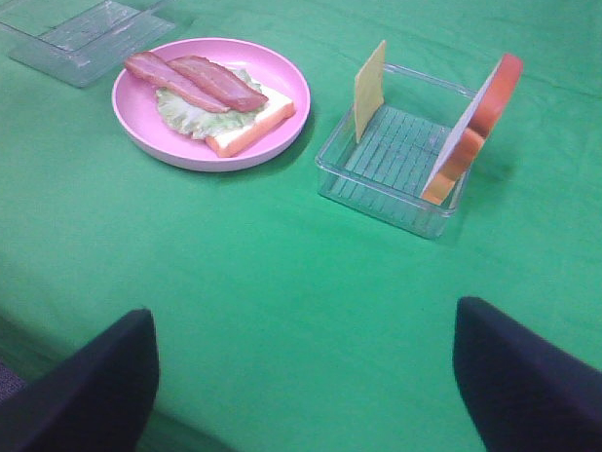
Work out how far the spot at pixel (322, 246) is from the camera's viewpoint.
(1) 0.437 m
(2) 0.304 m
1
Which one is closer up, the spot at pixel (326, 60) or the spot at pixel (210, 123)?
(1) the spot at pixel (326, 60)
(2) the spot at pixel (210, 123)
2
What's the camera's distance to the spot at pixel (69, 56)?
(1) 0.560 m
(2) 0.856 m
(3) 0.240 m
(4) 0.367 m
1
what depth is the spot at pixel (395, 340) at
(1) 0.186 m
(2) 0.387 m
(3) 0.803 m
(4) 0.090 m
2
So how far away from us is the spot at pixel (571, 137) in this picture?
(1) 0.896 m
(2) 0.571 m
2
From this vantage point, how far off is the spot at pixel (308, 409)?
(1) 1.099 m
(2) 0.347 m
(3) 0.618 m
2
